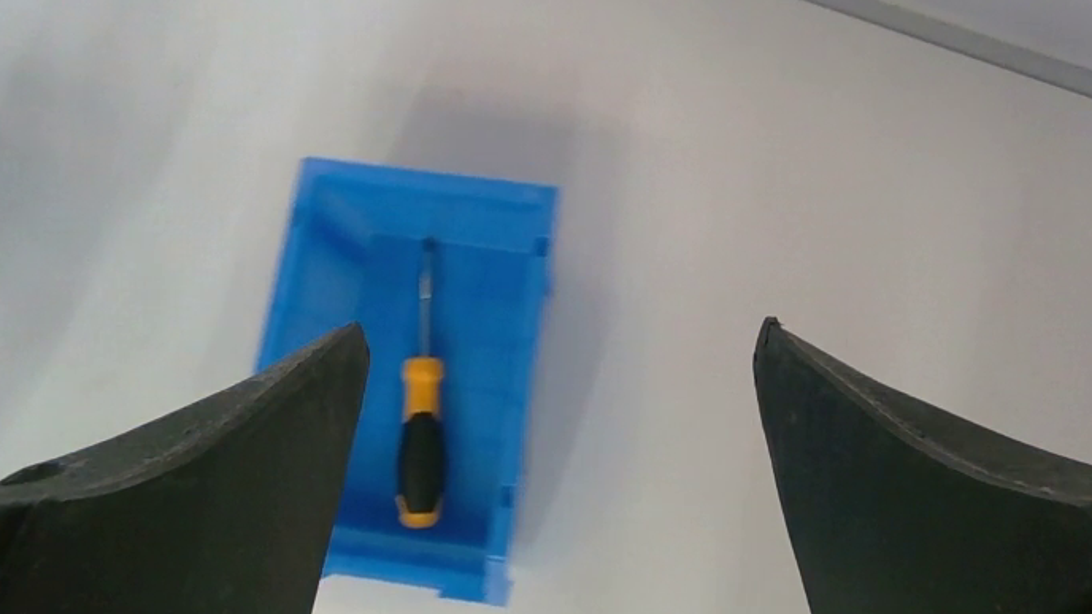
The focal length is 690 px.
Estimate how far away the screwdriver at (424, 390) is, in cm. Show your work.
Actual span: about 19.2 cm
Opposite edges: (419, 527), (430, 240)
Span in pixels = sqrt((430 - 419)^2 + (527 - 240)^2) = 287 px
Depth = focal length * actual span / span in pixels = 690 * 19.2 / 287 = 46.2 cm
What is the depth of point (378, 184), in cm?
39.3
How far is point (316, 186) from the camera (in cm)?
39.5
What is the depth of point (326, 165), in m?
0.394
